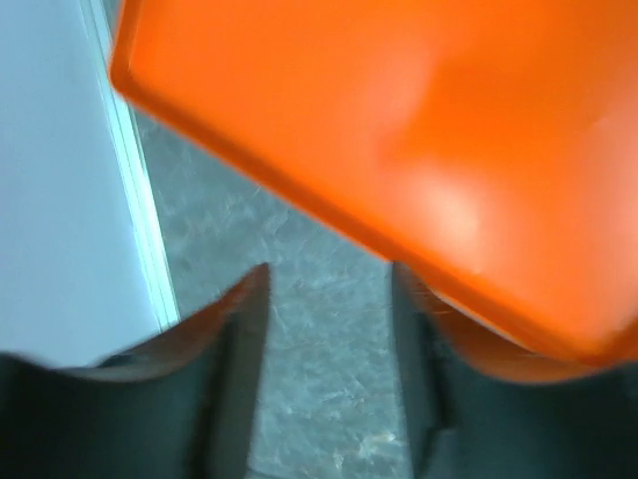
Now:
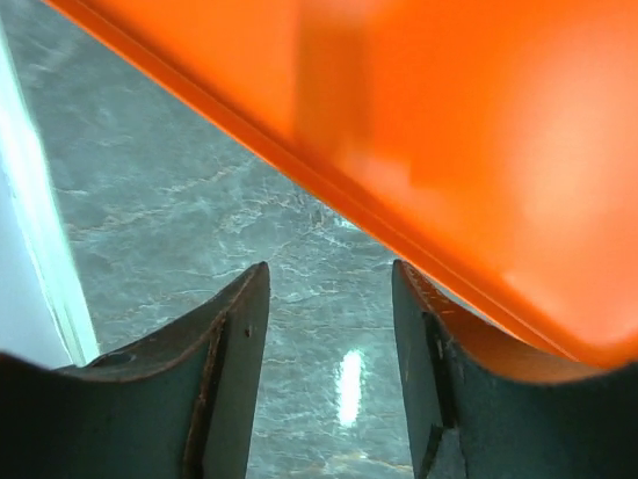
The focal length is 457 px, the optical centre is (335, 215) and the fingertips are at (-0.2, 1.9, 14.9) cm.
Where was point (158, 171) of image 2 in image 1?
[220, 191]
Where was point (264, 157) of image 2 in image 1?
[272, 188]
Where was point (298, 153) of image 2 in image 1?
[296, 180]
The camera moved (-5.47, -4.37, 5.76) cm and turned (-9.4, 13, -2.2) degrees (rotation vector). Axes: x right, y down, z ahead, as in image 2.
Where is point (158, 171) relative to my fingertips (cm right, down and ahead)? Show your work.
Match in image 1: (220, 191)
Lens distortion: small
Corrected for the turn = (220, 191) rotated by (9.4, -13, 2.2) degrees = (99, 101)
Disparity in y = 101 - 171 = -70 px
Pixels from centre = 101 - 215 = -114 px
Depth = (focal length * move down - pixels from centre * move ahead) / disparity = (457 * (-4.37) - (-114) * 5.76) / (-70) = (-1997.09 - (-656.64)) / (-70) = -1340.45 / (-70) = 19.1 cm
Right of the camera = (x - centre x) * depth / focal length = (158 - 335) * 19.1 / 457 = -7.4 cm
Down from the camera = (y - centre y) * depth / focal length = (171 - 215) * 19.1 / 457 = -1.8 cm
From the fingertips = (right, down, depth) - fingertips = (-7.4, -1.8, 19.1) - (-0.2, 1.9, 14.9) = (-7.2, -3.7, 4.2) cm
Between the fingers? no
